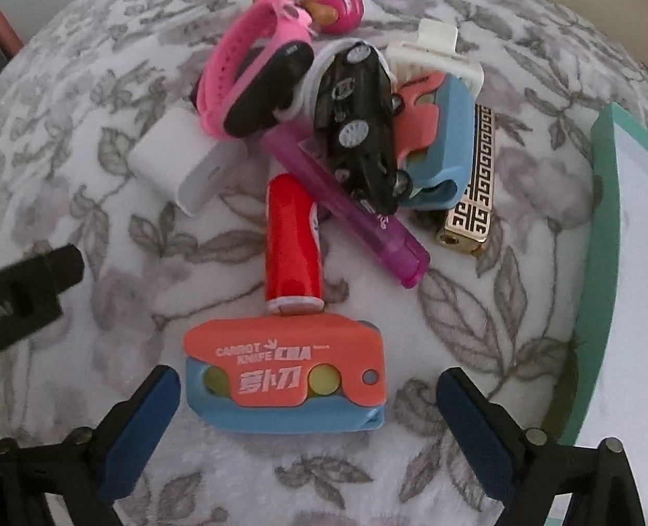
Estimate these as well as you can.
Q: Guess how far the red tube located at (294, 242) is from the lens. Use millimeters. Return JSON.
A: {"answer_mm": 109}
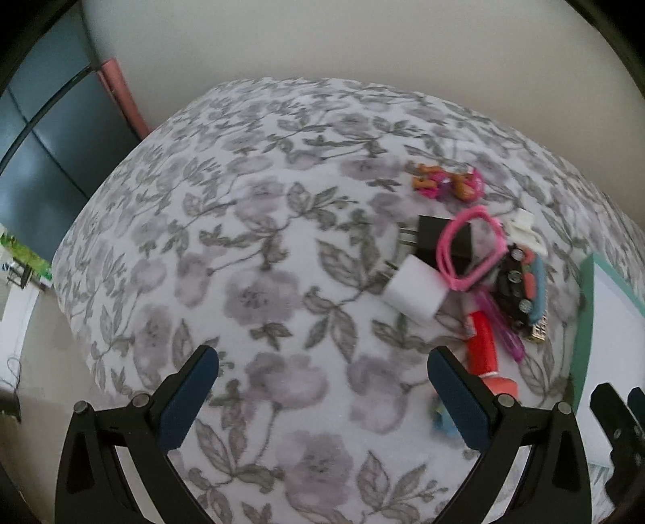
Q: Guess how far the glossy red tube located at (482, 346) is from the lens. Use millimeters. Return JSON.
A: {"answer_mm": 152}
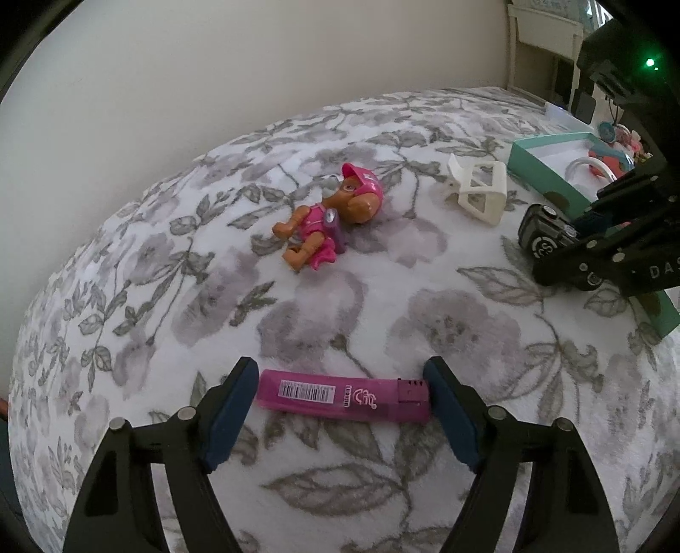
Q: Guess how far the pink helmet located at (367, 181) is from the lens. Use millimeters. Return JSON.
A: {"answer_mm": 153}
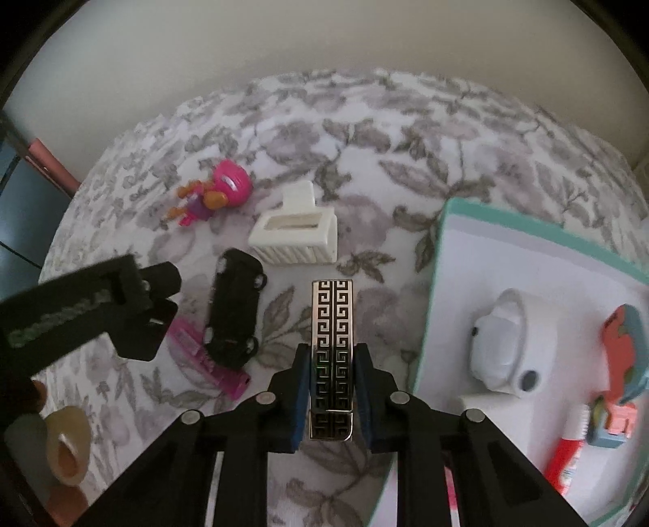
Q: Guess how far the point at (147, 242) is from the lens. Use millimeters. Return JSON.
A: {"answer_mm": 214}
